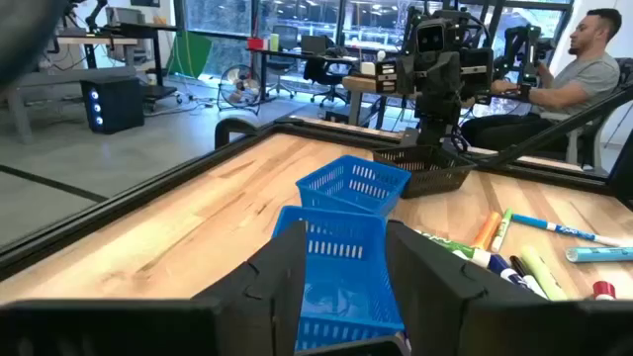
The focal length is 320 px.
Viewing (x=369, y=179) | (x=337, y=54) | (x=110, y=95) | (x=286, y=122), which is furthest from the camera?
(x=337, y=54)

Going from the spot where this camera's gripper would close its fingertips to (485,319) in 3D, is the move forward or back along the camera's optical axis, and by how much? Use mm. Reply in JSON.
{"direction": "back", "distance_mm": 56}

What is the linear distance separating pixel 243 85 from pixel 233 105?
0.336 metres

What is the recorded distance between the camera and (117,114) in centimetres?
325.4

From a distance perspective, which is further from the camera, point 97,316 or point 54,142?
point 54,142

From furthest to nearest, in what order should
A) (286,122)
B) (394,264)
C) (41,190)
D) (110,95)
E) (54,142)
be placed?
(110,95) → (54,142) → (41,190) → (286,122) → (394,264)

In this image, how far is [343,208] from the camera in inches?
15.03

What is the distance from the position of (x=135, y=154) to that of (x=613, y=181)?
3074 mm

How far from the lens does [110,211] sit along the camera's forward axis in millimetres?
395

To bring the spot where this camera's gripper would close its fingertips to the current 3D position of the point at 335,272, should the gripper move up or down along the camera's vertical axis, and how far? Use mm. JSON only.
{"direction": "down", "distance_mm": 80}

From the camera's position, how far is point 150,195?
45.2 cm

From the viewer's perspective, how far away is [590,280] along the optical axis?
373mm

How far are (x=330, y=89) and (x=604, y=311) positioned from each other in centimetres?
473.4

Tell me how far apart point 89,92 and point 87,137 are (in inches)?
17.40

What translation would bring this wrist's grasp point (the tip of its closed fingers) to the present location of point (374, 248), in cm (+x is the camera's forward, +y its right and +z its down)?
(23.4, 5.0, 5.3)

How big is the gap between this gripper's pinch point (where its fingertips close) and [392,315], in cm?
16.6

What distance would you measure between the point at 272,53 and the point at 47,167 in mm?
2908

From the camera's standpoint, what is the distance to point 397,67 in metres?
0.535

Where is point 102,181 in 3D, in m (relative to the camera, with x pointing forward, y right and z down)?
(2.288, -1.558, 0.003)

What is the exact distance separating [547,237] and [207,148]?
301.3 centimetres

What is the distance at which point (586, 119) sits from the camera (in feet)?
1.920

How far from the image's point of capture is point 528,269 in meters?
0.374

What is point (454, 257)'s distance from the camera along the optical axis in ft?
0.254

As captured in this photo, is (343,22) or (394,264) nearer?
(394,264)

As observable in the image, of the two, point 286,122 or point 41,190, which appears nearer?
point 286,122

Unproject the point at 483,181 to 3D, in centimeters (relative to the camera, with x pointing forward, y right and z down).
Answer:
(62.9, 32.5, 0.1)

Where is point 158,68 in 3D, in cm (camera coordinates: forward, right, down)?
(439.0, -220.5, -155.0)
